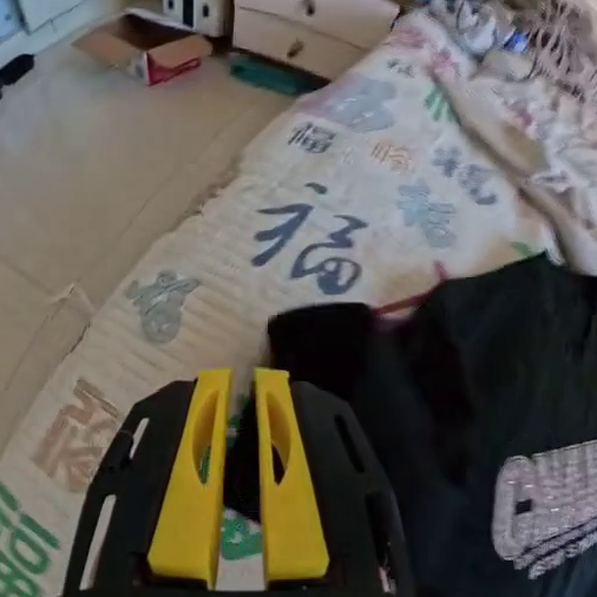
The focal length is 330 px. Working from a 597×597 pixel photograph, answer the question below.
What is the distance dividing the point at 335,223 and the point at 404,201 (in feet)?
0.34

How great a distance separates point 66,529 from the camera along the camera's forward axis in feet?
0.54

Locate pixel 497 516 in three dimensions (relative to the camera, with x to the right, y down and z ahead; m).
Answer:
(0.211, 0.201, 0.254)

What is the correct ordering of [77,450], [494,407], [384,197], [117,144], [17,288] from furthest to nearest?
[117,144] → [17,288] → [384,197] → [494,407] → [77,450]

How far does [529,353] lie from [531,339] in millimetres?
19

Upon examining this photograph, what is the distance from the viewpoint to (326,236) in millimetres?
325

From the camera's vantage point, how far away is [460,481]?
0.26m

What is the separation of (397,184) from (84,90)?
49.77 inches

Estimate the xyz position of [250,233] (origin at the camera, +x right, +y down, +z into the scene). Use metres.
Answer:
(-0.043, -0.062, 0.310)

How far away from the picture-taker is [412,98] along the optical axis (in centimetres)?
48.6

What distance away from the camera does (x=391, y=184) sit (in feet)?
1.25

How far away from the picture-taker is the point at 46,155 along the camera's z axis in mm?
825

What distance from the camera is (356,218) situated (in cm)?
34.5

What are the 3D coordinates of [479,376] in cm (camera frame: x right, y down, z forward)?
(18.3, 6.9, 30.1)

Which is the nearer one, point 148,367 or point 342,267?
point 148,367

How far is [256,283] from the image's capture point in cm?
28.7

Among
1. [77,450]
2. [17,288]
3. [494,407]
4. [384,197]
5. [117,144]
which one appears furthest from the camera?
[117,144]

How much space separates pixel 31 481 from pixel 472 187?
60.0 cm

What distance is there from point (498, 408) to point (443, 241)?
189mm

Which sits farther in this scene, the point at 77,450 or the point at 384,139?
the point at 384,139

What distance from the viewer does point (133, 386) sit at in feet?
0.75

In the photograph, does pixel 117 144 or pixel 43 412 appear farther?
pixel 117 144

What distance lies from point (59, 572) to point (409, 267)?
0.42 meters
